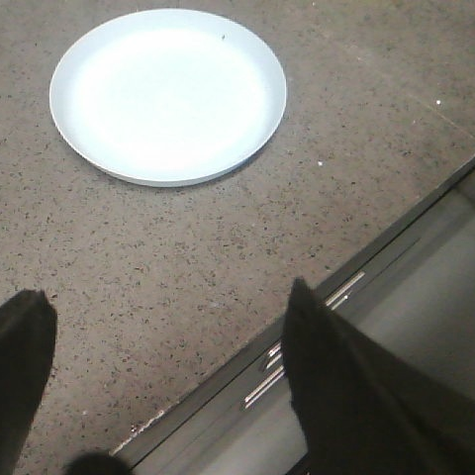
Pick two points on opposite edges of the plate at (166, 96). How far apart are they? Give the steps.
Real size ≈ 18.2 cm
Opposite edges: (49, 97), (285, 97)
Apparent size = 285 - 49 = 236 px
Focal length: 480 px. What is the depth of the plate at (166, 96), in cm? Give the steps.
Distance from the camera = focal length * real size / apparent size = 480 * 18.2 / 236 = 37.0 cm
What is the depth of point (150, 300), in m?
0.308
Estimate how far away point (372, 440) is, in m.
0.078
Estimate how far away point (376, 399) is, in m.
0.077
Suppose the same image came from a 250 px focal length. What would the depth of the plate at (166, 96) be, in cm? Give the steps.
Distance from the camera = focal length * real size / apparent size = 250 * 18.2 / 236 = 19.3 cm
